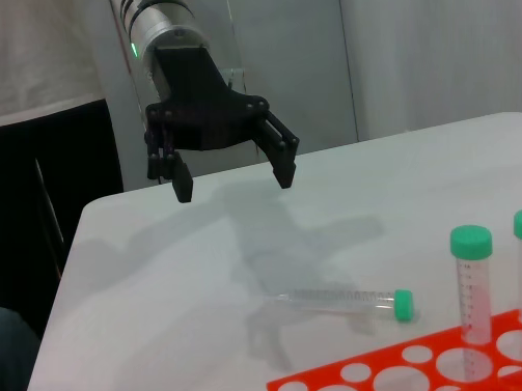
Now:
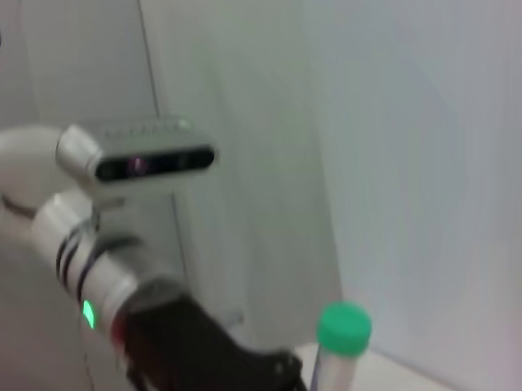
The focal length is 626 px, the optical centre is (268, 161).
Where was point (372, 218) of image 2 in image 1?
out of view
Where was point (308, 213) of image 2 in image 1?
out of view
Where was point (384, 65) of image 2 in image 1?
out of view
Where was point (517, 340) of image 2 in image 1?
out of view
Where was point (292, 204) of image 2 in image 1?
out of view
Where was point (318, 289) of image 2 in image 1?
[487, 68]
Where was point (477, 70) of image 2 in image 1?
out of view
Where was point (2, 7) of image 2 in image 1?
out of view
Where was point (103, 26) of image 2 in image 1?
out of view
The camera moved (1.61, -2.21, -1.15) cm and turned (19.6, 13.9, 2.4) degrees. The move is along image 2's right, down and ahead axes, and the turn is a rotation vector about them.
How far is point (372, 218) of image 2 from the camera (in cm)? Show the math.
Same point in image 1: out of view, so can't triangulate
Depth ≈ 87.4 cm
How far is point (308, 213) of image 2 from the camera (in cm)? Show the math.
Same point in image 1: out of view, so can't triangulate
Depth ≈ 131.0 cm
